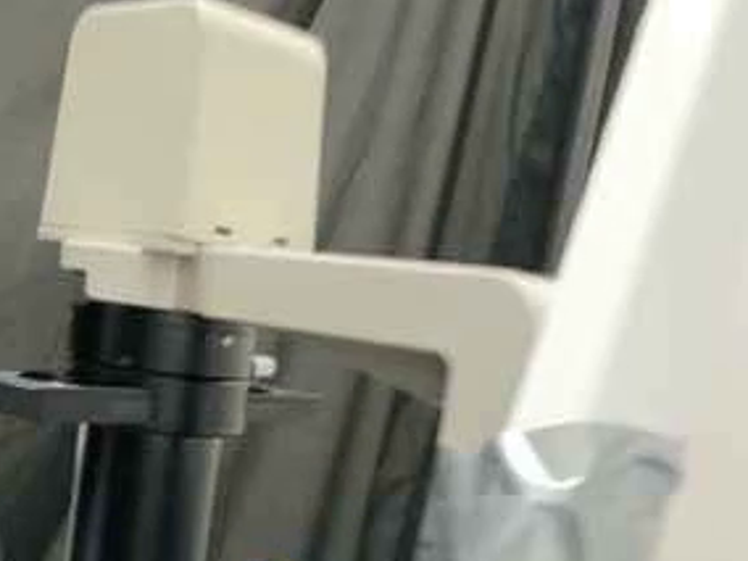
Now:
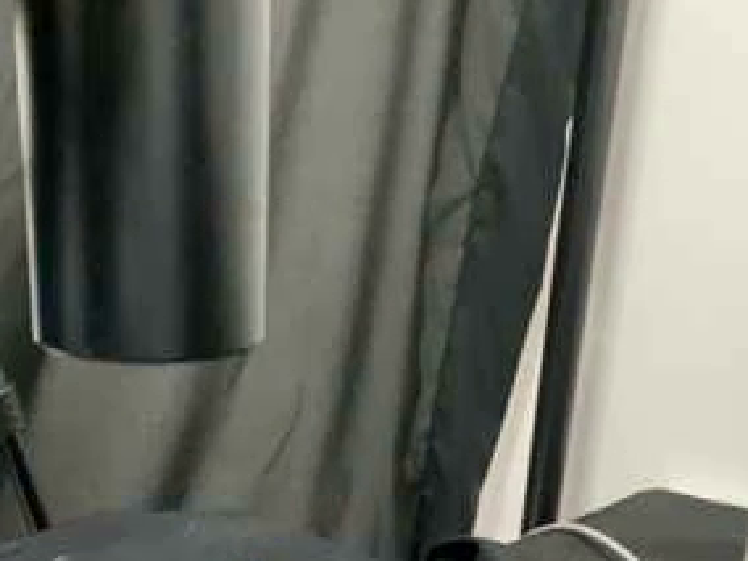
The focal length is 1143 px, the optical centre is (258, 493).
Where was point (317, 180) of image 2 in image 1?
[285, 450]
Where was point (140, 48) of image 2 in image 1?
[142, 488]
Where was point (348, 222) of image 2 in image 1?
[308, 486]
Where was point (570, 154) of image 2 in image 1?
hidden
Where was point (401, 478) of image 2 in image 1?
out of view
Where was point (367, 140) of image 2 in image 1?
[329, 424]
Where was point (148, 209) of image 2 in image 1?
out of view
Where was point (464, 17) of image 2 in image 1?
hidden
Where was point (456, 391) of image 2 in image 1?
out of view
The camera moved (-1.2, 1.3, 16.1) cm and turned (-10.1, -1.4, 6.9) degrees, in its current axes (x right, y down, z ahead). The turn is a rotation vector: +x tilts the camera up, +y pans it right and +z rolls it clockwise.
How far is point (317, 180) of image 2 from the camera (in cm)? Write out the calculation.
Match in image 1: (285, 450)
Lens distortion: small
Corrected for the turn = (285, 450) rotated by (10.1, 1.4, -6.9) degrees = (296, 240)
Parallax in y = 240 − 180 = 60 px
Pixels from centre = 240 − 493 = -253 px
Depth = (focal length × move down − pixels from centre × move ahead) ÷ parallax = (1143 × 1.3 − (-253) × 16.1) ÷ 60 = (1485.9 − (-4073.3)) ÷ 60 = 5559.2 ÷ 60 = 92.7 cm
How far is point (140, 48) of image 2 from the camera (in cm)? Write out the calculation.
Match in image 1: (142, 488)
Lens distortion: small
Corrected for the turn = (142, 488) rotated by (10.1, 1.4, -6.9) degrees = (157, 298)
Parallax in y = 298 − 48 = 250 px
Pixels from centre = 298 − 493 = -195 px
Depth = (focal length × move down − pixels from centre × move ahead) ÷ parallax = (1143 × 1.3 − (-195) × 16.1) ÷ 250 = (1485.9 − (-3139.5)) ÷ 250 = 4625.4 ÷ 250 = 18.5 cm
